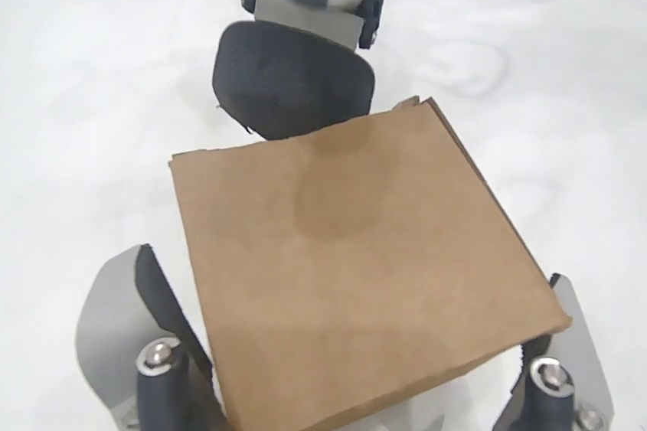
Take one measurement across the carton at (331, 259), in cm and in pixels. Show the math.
True size ≈ 7.6 cm
Endpoints: (202, 314), (491, 192)
Size in pixels = sqrt((491 - 202)^2 + (314 - 192)^2) = 314 px
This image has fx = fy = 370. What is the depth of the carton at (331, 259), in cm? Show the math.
Depth = focal length * true size / size in pixels = 370 * 7.6 / 314 = 9.0 cm
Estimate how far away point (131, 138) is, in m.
0.208
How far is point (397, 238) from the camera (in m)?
0.087
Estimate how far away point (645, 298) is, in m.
0.179
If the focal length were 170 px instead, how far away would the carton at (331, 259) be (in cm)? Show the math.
Depth = focal length * true size / size in pixels = 170 * 7.6 / 314 = 4.1 cm
